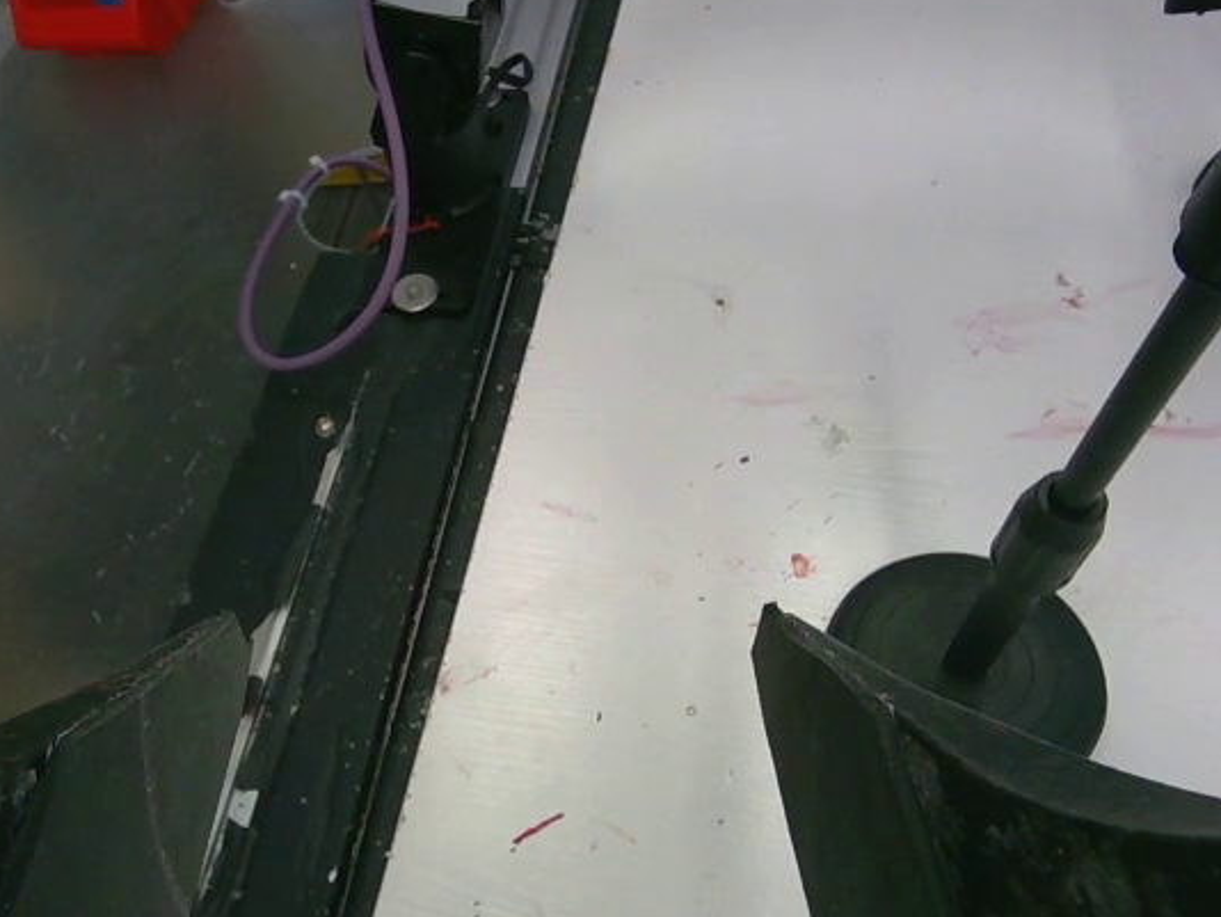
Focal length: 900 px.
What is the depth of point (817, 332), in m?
0.478
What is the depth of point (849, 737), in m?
0.106
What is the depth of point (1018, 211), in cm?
49.4
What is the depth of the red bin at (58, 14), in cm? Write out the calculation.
Real size: about 14.0 cm
Opposite edges: (12, 10), (195, 10)
Apparent size = 195 - 12 = 183 px
Depth = focal length * real size / apparent size = 900 * 14.0 / 183 = 68.9 cm
